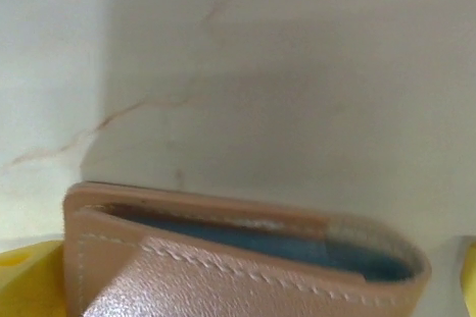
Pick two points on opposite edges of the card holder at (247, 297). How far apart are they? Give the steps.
True size ≈ 8.1 cm
Edges: (64, 272), (431, 272)
Size in the image = 431 - 64 = 367 px
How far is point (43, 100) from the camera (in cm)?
8.0
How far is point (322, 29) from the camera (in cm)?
7.2
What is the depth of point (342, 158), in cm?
8.4
